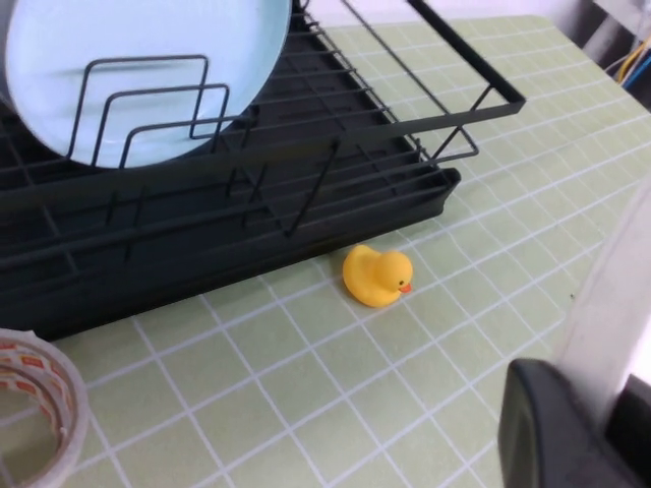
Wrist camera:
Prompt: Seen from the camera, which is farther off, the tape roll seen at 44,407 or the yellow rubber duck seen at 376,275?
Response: The yellow rubber duck

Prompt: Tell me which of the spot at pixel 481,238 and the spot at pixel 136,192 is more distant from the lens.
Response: The spot at pixel 481,238

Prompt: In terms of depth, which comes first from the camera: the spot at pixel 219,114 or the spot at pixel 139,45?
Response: The spot at pixel 139,45

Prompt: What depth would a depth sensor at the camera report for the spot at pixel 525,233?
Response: ~0.614 metres

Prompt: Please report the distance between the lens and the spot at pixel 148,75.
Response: ~0.418 metres

